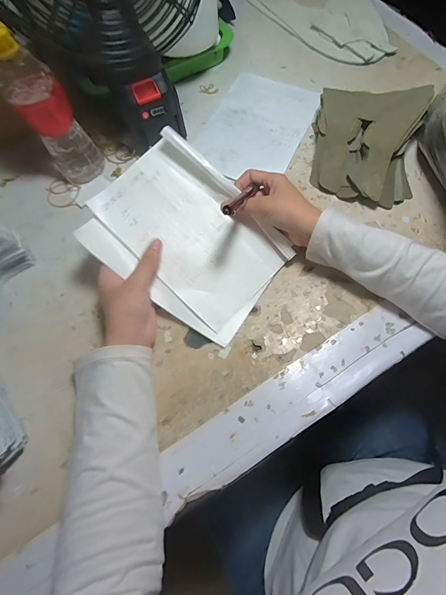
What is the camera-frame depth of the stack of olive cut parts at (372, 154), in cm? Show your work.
Opposite edges: (314, 120), (423, 120)
Physical size across the view ≈ 15.0 cm
Size in the image = 423 - 314 = 109 px
Focal length ≈ 340 px
Distance from the camera = focal length × physical size / size in the image = 340 × 15.0 / 109 = 46.8 cm
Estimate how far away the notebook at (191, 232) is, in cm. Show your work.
Opposite edges: (92, 197), (241, 325)
Physical size across the view ≈ 22.2 cm
Size in the image = √((241 - 92)² + (325 - 197)²) = 196 px
Distance from the camera = focal length × physical size / size in the image = 340 × 22.2 / 196 = 38.5 cm
